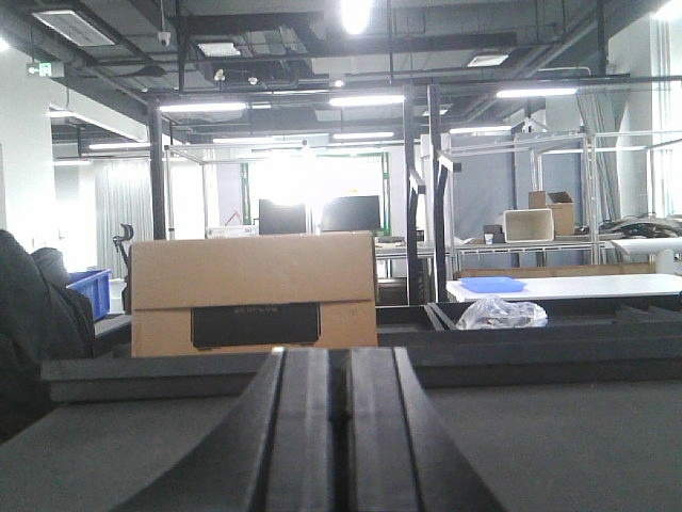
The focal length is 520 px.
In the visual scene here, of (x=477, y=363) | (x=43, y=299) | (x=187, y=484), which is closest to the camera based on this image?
(x=187, y=484)

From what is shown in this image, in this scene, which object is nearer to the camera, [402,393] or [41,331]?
[402,393]

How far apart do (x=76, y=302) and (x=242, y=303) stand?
1.856ft

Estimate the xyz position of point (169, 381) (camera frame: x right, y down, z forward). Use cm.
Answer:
(-30.5, 28.7, 100.8)

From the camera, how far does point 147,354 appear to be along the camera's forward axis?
1.018 metres

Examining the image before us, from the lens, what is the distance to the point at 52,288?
127.5cm

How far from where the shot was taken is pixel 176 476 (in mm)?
72

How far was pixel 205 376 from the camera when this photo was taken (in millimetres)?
1003

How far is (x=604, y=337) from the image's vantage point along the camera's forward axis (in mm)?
1216

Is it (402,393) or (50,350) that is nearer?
(402,393)

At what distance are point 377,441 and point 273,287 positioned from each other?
951 mm

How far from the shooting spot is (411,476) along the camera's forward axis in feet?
0.236

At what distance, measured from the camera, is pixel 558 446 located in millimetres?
731

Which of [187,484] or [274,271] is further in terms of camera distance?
[274,271]

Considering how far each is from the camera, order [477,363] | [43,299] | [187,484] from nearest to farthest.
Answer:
[187,484], [477,363], [43,299]

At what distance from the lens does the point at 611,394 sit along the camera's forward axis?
915mm

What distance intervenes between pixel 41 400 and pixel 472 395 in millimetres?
892

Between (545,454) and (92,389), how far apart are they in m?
0.802

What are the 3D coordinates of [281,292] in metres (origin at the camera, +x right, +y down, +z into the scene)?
(-0.093, 0.120, 1.019)

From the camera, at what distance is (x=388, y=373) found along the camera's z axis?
0.315ft

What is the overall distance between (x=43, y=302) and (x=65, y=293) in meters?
0.090

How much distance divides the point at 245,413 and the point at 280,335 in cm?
95.0

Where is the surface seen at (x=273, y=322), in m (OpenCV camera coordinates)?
(-0.110, 0.178, 1.020)
